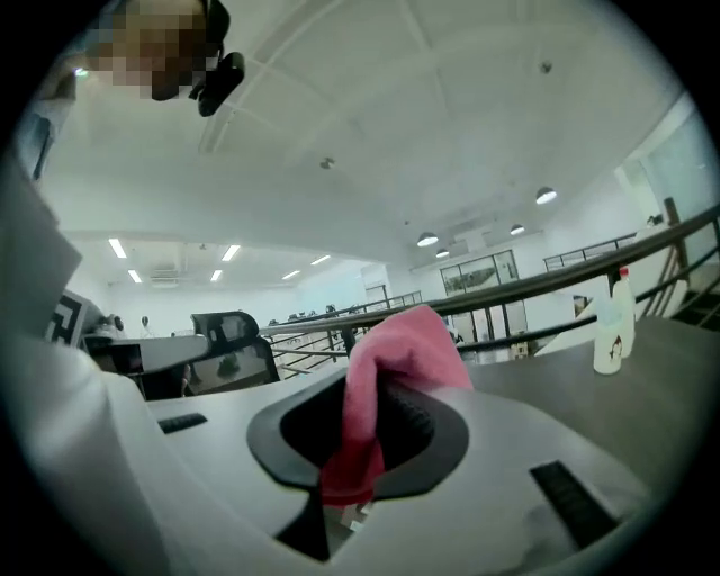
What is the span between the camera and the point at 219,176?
166.2cm

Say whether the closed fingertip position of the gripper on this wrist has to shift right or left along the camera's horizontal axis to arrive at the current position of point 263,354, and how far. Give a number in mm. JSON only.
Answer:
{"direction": "left", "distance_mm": 491}

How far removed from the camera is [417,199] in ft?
13.539

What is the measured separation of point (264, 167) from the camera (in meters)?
2.194

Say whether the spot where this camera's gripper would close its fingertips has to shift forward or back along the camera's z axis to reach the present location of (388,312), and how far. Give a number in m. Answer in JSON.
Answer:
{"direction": "forward", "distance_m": 0.720}

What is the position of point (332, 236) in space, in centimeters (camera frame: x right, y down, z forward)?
(-58.2, -94.9, 331.1)

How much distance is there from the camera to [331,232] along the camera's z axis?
3.290 metres

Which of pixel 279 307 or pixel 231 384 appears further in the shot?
pixel 279 307

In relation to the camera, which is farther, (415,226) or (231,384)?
(415,226)

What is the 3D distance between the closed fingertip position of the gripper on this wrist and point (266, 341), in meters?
0.898

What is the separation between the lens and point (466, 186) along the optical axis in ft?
12.114

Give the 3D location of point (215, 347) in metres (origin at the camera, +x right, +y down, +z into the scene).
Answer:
(-0.587, 0.254, 0.537)

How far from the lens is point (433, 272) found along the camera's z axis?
6742mm

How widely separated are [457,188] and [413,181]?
1.369 metres

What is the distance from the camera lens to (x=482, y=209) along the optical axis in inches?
189.84

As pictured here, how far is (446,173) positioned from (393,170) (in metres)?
1.314

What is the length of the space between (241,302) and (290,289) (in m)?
1.935

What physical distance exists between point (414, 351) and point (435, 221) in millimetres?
6192

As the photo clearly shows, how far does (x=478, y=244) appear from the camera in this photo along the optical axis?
208.05 inches

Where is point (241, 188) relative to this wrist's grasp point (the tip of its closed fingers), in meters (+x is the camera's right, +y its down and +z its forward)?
(-1.691, -1.407, 1.815)

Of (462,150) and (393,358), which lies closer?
(393,358)

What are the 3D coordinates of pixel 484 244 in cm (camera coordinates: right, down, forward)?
(432.8, -139.1, 515.8)

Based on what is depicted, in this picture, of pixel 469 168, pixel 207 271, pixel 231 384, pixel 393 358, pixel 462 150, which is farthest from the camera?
pixel 207 271

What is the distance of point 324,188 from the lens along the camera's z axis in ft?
10.531

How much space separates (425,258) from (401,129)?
501.4 centimetres

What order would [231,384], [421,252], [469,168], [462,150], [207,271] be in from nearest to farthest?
1. [231,384]
2. [462,150]
3. [469,168]
4. [207,271]
5. [421,252]

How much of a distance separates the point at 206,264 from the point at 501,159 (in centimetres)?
898.4
